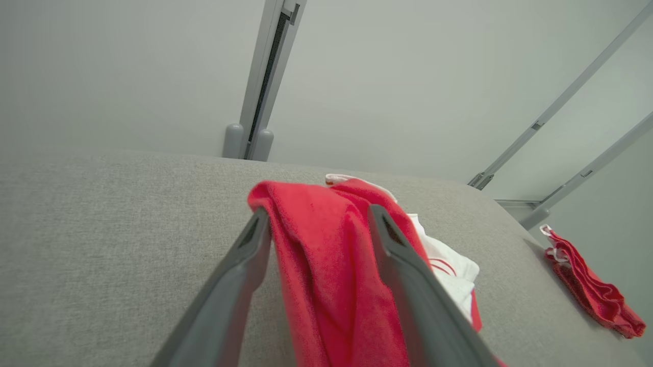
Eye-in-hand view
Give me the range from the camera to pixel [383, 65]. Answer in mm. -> 578
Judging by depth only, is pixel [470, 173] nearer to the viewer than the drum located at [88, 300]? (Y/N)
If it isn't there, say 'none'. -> none
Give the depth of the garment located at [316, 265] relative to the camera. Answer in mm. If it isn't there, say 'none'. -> 108
